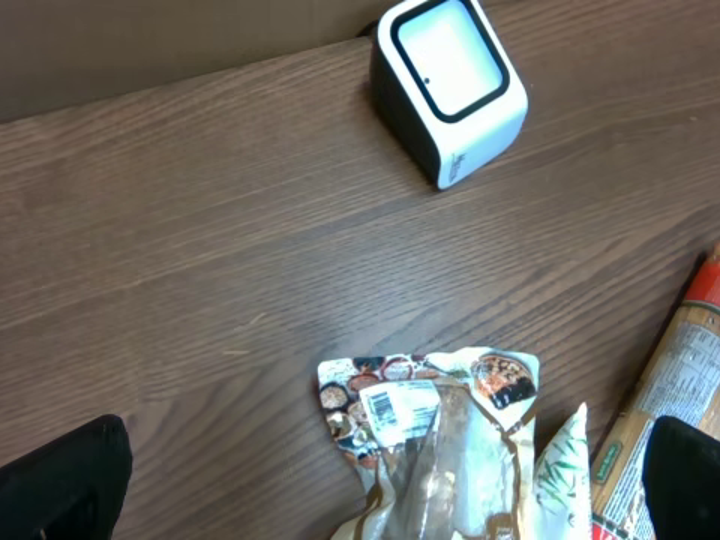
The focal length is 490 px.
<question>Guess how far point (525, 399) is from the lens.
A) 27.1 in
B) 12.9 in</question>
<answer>B</answer>
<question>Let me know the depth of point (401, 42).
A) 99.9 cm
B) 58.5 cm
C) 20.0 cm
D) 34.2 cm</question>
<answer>D</answer>
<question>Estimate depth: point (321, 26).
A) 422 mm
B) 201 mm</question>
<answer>A</answer>
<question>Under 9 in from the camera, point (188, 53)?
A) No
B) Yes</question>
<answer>A</answer>
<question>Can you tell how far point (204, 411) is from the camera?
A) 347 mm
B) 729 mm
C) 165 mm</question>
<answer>A</answer>
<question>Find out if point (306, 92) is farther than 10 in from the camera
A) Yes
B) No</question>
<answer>A</answer>
